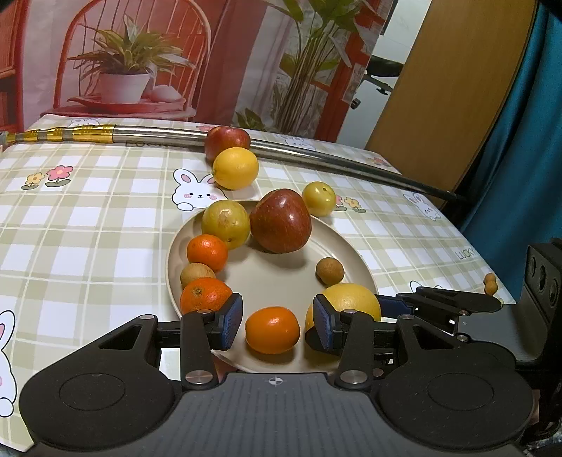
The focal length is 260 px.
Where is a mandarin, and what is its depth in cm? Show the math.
Location: (272, 329)
Edge pixels: (245, 330), (300, 330)
Apparent size = 300 - 245 = 55 px
Actual size: about 3.8 cm
Distance from the camera = focal length * actual size / apparent size = 260 * 3.8 / 55 = 18.0 cm
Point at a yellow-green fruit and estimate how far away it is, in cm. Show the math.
Location: (319, 199)
Edge pixels: (312, 182), (328, 215)
Apparent size = sqrt((328 - 312)^2 + (215 - 182)^2) = 37 px
Actual size: about 4.9 cm
Distance from the camera = focal length * actual size / apparent size = 260 * 4.9 / 37 = 34.4 cm
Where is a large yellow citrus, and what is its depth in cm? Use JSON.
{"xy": [351, 302], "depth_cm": 18.7}
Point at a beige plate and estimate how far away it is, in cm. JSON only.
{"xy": [274, 281], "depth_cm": 24.5}
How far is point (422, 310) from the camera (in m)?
0.188
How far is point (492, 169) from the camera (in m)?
0.551
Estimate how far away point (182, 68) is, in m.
0.554
